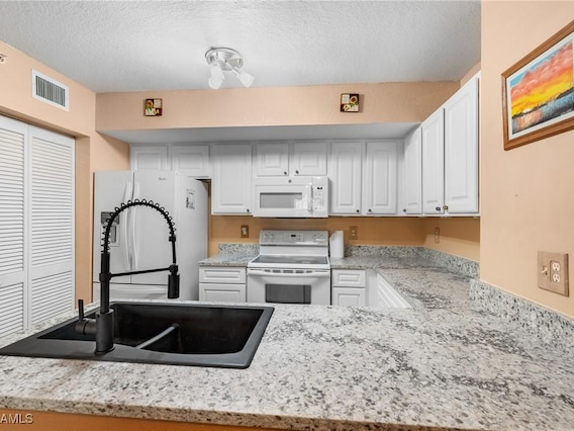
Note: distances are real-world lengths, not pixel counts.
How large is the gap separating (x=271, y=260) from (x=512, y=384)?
7.68 feet

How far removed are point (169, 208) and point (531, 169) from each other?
8.07ft

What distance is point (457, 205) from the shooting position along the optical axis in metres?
1.65

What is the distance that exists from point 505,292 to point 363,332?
62 centimetres

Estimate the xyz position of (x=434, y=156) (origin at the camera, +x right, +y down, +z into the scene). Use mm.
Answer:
(1084, -436, 2027)

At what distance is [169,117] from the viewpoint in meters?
2.58

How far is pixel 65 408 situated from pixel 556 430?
1006 millimetres

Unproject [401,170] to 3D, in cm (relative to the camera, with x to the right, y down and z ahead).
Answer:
(116, -46, 279)

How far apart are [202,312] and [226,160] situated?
2063 millimetres

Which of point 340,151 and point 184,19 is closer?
point 184,19

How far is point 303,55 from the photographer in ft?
6.61

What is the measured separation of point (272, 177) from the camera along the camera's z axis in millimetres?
2803

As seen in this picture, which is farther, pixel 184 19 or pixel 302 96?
pixel 302 96

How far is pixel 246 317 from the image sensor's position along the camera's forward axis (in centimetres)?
119

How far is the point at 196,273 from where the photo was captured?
9.53ft

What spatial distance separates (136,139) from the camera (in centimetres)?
290

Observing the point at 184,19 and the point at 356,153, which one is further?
the point at 356,153

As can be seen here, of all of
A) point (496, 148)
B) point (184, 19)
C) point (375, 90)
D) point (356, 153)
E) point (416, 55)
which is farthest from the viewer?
point (356, 153)

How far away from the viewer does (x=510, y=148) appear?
1054mm

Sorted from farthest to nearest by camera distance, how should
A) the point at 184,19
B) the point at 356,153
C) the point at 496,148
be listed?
the point at 356,153 → the point at 184,19 → the point at 496,148

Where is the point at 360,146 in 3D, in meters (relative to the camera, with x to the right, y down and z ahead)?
(0.76, -0.72, 2.86)

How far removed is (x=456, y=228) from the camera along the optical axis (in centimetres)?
234

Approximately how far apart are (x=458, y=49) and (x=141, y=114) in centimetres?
268
